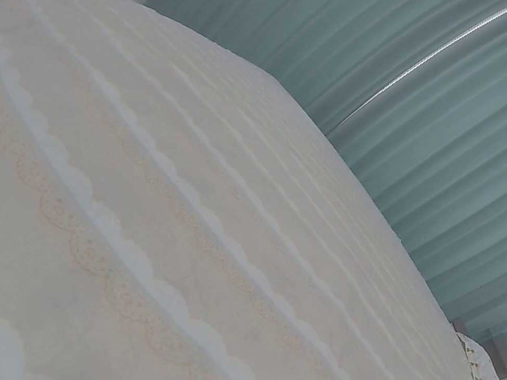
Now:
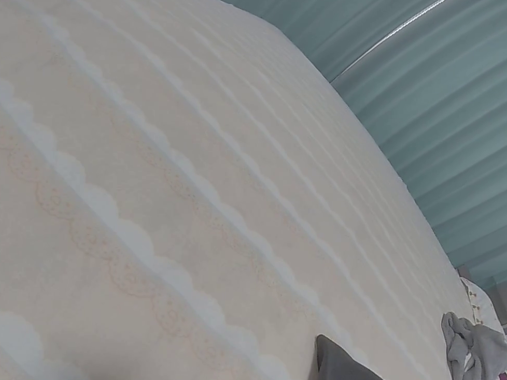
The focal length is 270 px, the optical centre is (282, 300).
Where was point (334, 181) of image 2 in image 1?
[323, 242]
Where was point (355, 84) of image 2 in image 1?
[350, 137]
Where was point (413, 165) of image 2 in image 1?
[408, 219]
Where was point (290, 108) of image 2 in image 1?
[277, 157]
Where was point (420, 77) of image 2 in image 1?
[414, 130]
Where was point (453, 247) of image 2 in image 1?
[448, 301]
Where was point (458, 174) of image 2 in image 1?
[452, 227]
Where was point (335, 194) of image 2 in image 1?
[323, 258]
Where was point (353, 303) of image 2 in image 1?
out of view
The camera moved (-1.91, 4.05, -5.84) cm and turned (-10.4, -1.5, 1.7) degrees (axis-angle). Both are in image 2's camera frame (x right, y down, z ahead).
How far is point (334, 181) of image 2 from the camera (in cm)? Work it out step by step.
Match in image 1: (323, 242)
Lens distortion: too large to triangulate
Depth: about 37.8 cm
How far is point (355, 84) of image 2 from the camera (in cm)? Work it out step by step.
Match in image 1: (350, 137)
Lens distortion: too large to triangulate
Depth: about 110.6 cm
